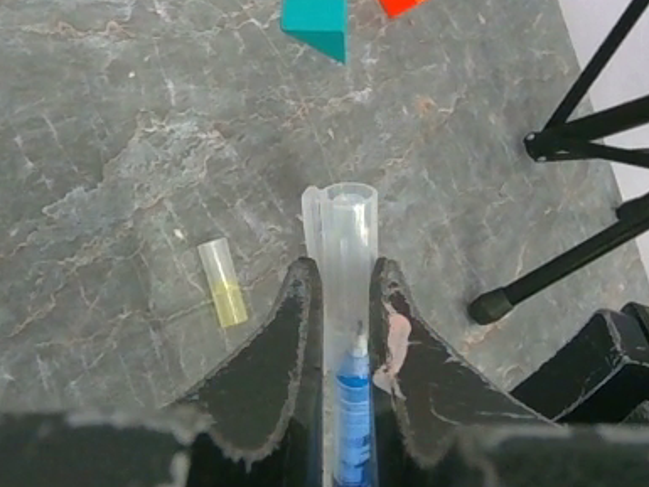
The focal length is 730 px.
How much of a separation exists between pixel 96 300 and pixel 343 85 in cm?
19.6

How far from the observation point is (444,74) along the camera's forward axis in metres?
0.492

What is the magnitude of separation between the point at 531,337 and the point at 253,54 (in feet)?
0.900

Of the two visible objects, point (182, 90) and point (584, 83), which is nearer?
point (182, 90)

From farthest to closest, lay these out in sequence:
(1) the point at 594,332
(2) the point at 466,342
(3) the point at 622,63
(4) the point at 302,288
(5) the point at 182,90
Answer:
(3) the point at 622,63 > (2) the point at 466,342 > (5) the point at 182,90 > (1) the point at 594,332 > (4) the point at 302,288

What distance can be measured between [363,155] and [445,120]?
0.308ft

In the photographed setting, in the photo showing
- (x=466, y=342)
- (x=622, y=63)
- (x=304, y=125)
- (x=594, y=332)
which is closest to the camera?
(x=594, y=332)

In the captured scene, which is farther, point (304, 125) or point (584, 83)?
point (584, 83)

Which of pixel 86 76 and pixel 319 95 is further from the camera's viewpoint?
pixel 319 95

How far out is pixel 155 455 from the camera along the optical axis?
36 mm

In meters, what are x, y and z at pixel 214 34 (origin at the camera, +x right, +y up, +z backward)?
(-0.054, 0.105, -0.361)

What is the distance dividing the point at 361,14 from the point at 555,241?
0.768 ft

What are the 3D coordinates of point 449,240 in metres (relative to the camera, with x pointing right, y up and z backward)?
(0.079, 0.003, -0.459)

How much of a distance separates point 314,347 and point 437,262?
1.149ft

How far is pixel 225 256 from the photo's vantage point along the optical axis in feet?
1.069

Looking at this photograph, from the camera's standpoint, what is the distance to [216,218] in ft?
1.118

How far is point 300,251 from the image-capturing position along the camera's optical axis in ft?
1.220

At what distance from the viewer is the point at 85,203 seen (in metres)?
0.299

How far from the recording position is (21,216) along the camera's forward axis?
280 mm

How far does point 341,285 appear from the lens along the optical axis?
0.133 meters

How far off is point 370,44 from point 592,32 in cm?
30.9

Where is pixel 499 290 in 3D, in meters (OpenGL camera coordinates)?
(0.108, -0.029, -0.447)

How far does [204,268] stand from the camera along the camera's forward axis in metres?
0.325
